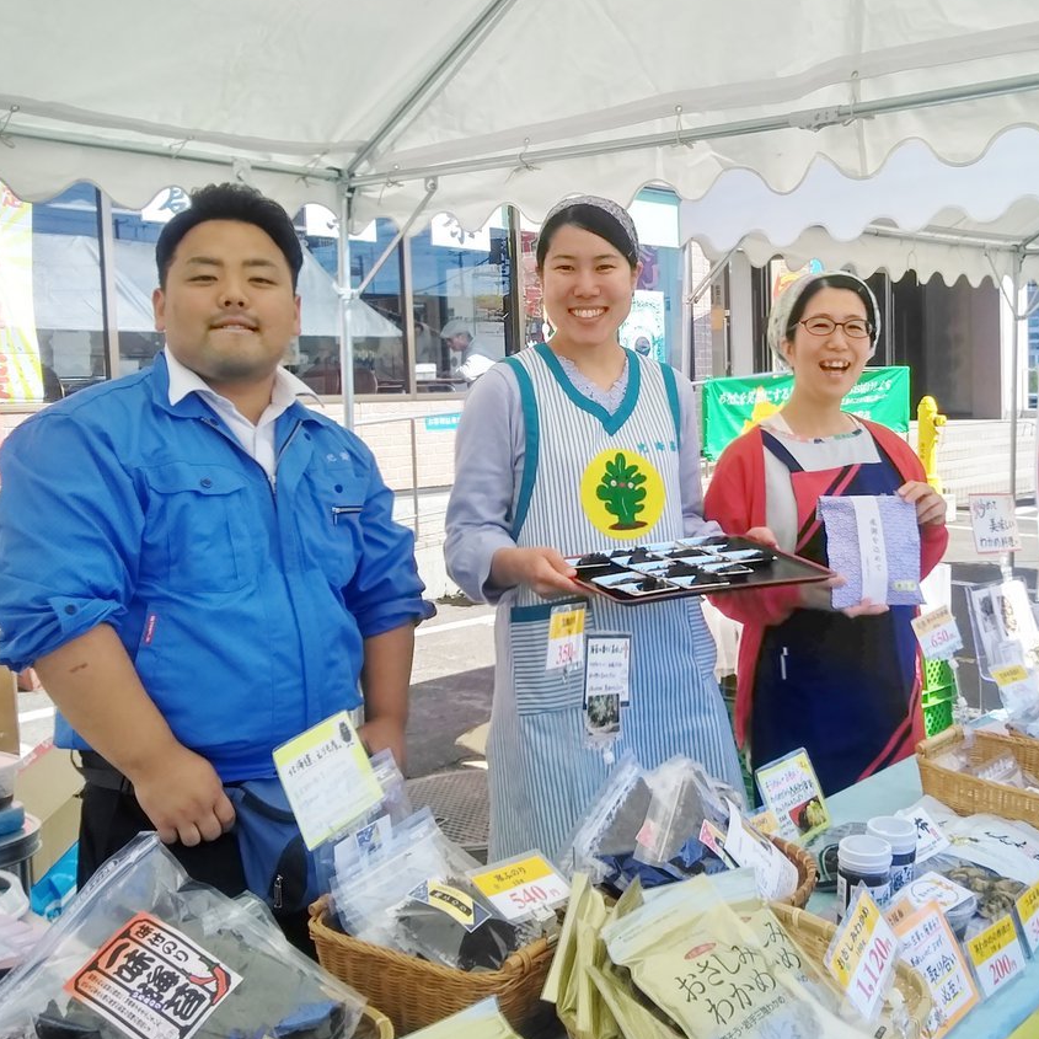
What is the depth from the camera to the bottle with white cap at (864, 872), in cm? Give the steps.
Edges: (844, 837), (844, 912)
Real size across the view ≈ 10.6 cm
Size in the image = 912 − 837 = 75 px
Focal length ≈ 980 px
Depth = focal length × real size / size in the image = 980 × 10.6 / 75 = 138.5 cm
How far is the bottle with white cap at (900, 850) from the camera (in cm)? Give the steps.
Edges: (878, 816), (905, 886)
Real size across the view ≈ 11.3 cm
Size in the image = √((905 − 878)² + (886 − 816)²) = 75 px
Depth = focal length × real size / size in the image = 980 × 11.3 / 75 = 147.7 cm
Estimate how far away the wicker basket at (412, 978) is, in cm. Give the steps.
Edges: (308, 926), (549, 971)
Real size across the view ≈ 28.8 cm
Size in the image = √((549 − 308)² + (971 − 926)²) = 245 px
Depth = focal length × real size / size in the image = 980 × 28.8 / 245 = 115.2 cm
